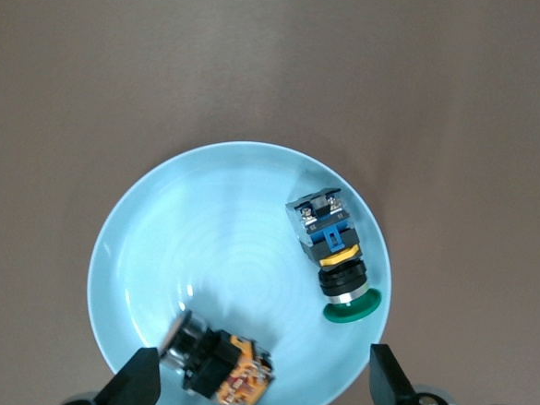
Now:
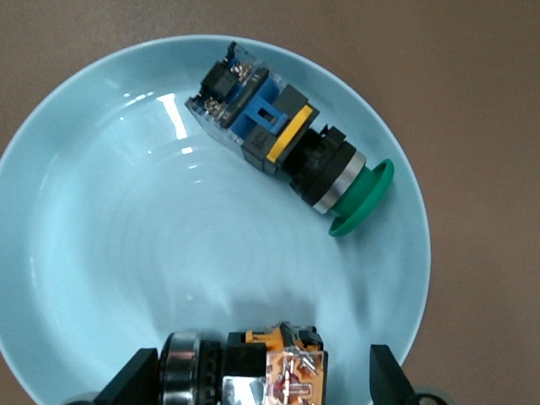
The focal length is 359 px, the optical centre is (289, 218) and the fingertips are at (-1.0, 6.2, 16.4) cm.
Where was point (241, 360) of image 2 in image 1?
[225, 352]
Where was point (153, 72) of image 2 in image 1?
[278, 160]
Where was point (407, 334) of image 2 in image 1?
[328, 395]
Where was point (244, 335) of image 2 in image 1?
[230, 336]
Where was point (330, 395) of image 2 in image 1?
[261, 403]
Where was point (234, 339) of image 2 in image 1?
[224, 336]
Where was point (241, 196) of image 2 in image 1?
[282, 259]
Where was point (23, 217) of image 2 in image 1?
[142, 200]
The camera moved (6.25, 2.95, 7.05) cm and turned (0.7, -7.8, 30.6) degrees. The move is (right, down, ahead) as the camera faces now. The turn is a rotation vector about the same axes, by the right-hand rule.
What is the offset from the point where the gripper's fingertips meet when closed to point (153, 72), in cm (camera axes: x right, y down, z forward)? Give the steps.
In image 1: (278, 160)
Lens distortion: small
Corrected for the turn = (278, 160) rotated by (-0.7, 7.8, -30.6) degrees = (298, 165)
Parallax in x = 298 - 153 = 145 px
Pixels from centre = 298 - 289 = 9 px
Depth = (focal length · move right - pixels from centre · move ahead) / parallax = (359 · 6.25 - 9 · 7.05) / 145 = (2243.75 - 63.45) / 145 = 2180.3 / 145 = 15.0 cm
Right of the camera = (x - centre x) · depth / focal length = (153 - 289) · 15.0 / 359 = -5.7 cm
Down from the camera = (y - centre y) · depth / focal length = (72 - 218) · 15.0 / 359 = -6.1 cm
Offset = (right, down, depth) - fingertips = (-5.7, -6.1, 15.0) - (-1.0, 6.2, 16.4) = (-4.7, -12.3, -1.4) cm
Would the fingertips close on that exact spot? no
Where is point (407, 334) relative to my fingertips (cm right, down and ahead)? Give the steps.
In image 1: (328, 395)
Lens distortion: small
Corrected for the turn = (328, 395) rotated by (-0.7, 7.8, -30.6) degrees = (468, 348)
Parallax in x = 468 - 407 = 61 px
Pixels from centre = 468 - 289 = 179 px
Depth = (focal length · move right - pixels from centre · move ahead) / parallax = (359 · 6.25 - 179 · 7.05) / 61 = (2243.75 - 1261.95) / 61 = 981.8 / 61 = 16.1 cm
Right of the camera = (x - centre x) · depth / focal length = (407 - 289) · 16.1 / 359 = 5.3 cm
Down from the camera = (y - centre y) · depth / focal length = (334 - 218) · 16.1 / 359 = 5.2 cm
Offset = (right, down, depth) - fingertips = (5.3, 5.2, 16.1) - (-1.0, 6.2, 16.4) = (6.3, -1.0, -0.3) cm
Would the fingertips close on that exact spot? no
